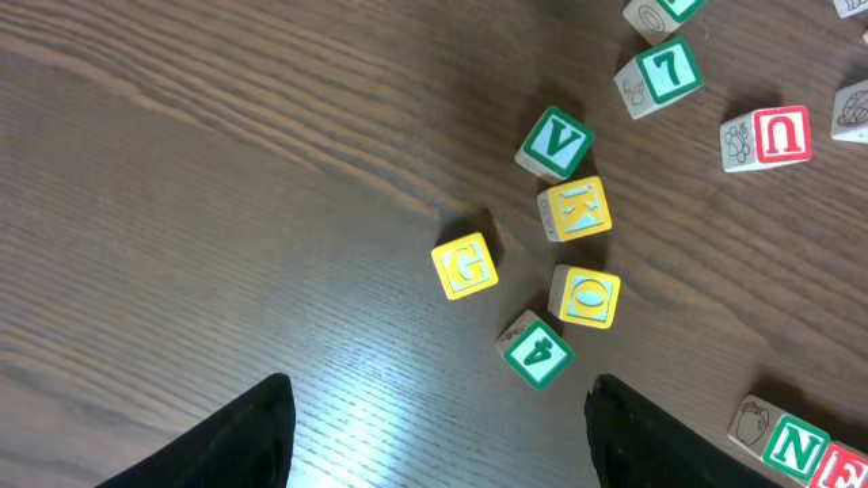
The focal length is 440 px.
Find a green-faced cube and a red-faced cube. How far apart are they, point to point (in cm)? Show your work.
Green-faced cube: at (658, 79), depth: about 23.9 cm
Red-faced cube: at (766, 136), depth: about 23.8 cm
Difference in the image plane: about 6.7 cm
Depth difference = 23.9 - 23.8 = 0.1 cm
Total distance = sqrt(difference in the image plane^2 + depth difference^2) = sqrt(6.7^2 + 0.1^2) = 6.7 cm
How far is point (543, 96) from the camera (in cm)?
26.9
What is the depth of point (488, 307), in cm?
27.2
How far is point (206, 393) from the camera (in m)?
0.276
